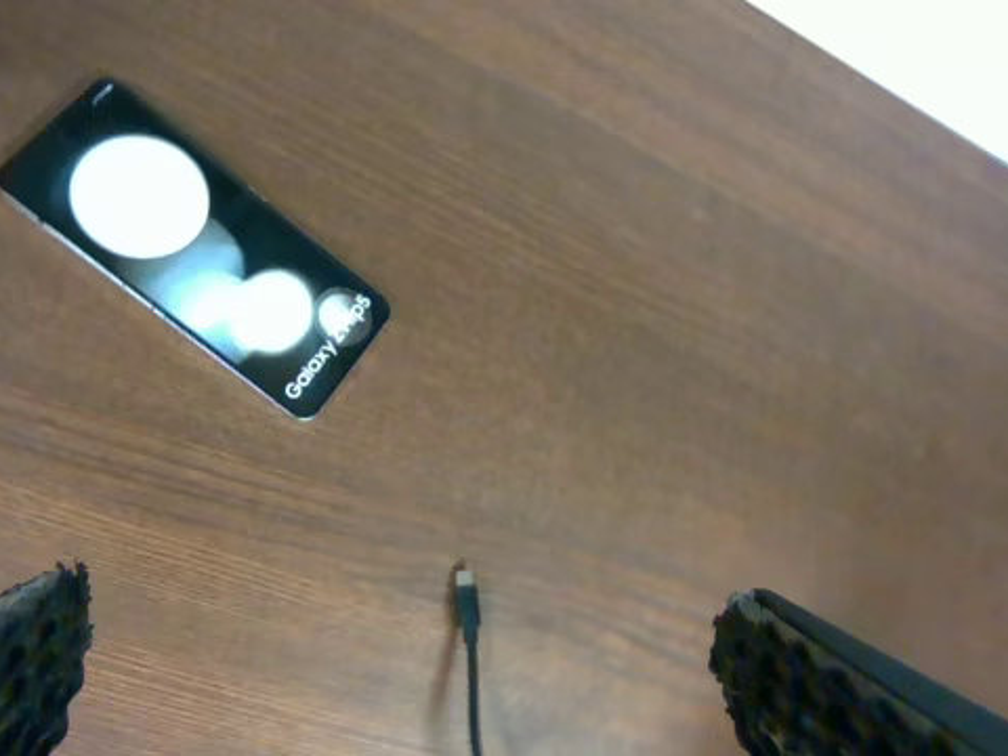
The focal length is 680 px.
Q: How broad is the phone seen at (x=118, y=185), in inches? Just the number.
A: 2.8
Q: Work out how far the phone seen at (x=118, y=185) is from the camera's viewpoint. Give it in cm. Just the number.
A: 29.7
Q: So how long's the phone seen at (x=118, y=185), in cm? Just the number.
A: 17.0
